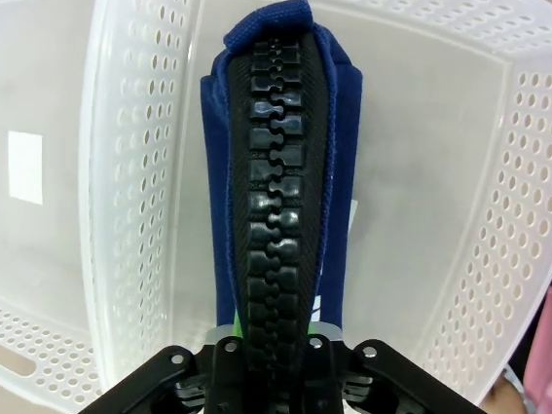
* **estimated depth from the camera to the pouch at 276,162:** 8 cm.
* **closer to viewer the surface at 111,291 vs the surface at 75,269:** The surface at 111,291.
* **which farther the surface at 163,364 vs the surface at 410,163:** The surface at 410,163.
